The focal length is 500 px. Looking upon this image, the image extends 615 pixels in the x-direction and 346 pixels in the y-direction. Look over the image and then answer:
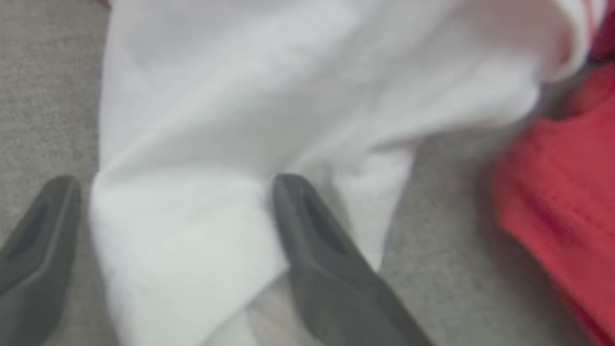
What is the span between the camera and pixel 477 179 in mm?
134

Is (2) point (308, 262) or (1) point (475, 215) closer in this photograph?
(2) point (308, 262)

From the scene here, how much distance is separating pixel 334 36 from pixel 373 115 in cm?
2.2

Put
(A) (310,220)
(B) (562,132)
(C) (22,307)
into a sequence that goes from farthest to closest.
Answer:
(B) (562,132)
(A) (310,220)
(C) (22,307)

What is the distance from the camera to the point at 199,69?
0.265 ft

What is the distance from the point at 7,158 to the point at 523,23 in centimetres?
9.9

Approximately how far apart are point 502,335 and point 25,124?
4.34 inches

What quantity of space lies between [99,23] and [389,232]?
0.283 feet

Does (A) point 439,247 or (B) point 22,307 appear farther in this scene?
(A) point 439,247

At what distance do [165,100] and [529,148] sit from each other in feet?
0.245

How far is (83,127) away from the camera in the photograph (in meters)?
0.103

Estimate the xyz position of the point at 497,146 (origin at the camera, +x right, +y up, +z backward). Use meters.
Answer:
(0.047, 0.007, -0.141)

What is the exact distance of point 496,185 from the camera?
0.116 m

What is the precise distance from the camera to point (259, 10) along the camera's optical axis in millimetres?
78

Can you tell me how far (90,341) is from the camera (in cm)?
8.3

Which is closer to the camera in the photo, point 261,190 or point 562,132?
point 261,190

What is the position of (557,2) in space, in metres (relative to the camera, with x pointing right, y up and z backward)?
(0.039, 0.027, -0.089)

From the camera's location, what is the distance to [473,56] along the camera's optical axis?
9.4cm

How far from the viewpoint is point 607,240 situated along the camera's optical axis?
10.6 cm

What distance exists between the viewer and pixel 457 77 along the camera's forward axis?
96 millimetres

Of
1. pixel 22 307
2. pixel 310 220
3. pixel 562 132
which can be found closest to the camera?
pixel 22 307

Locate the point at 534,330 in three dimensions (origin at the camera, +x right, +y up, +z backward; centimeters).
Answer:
(4.7, -3.3, -11.9)

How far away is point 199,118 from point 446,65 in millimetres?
44
